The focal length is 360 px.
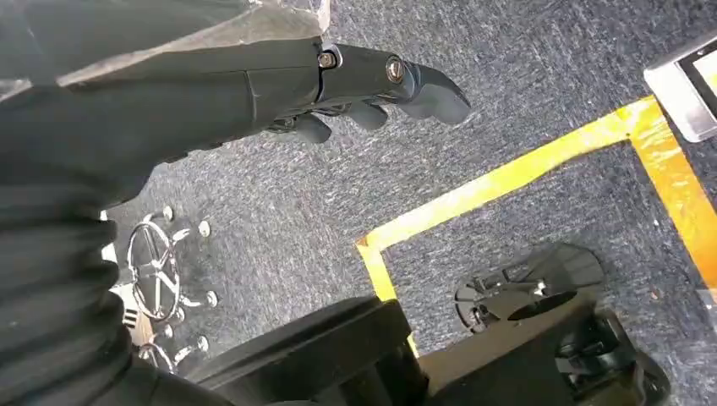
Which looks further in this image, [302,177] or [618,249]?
[302,177]

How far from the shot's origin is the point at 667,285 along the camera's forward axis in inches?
18.48

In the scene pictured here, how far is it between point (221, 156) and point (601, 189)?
865 mm

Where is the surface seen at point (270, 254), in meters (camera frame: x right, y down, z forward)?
(-0.226, 0.118, 0.871)

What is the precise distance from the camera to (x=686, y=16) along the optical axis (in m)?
0.456

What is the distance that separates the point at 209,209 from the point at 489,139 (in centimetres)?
76.6

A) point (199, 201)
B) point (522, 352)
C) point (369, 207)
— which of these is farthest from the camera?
point (199, 201)

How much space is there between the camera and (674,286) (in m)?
0.466

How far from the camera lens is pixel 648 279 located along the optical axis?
1.578ft

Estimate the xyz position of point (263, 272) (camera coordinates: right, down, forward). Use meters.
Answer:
(-0.248, 0.166, 0.886)

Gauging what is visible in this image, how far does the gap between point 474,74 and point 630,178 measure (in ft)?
0.916

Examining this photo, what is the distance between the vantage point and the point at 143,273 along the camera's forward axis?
117.9 centimetres

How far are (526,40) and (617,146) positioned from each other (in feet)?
0.691

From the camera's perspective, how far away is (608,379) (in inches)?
7.05

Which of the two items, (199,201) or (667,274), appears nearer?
(667,274)

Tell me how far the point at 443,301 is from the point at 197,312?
29.53 inches

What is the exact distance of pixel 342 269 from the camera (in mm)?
754

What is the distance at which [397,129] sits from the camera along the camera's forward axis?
0.685 m

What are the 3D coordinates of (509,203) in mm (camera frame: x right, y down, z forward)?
(230, -2, 576)

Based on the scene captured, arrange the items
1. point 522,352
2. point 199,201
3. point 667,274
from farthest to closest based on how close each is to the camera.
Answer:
point 199,201, point 667,274, point 522,352

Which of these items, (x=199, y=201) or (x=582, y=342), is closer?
(x=582, y=342)

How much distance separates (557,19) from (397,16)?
278 mm

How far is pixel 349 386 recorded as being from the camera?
0.129 metres
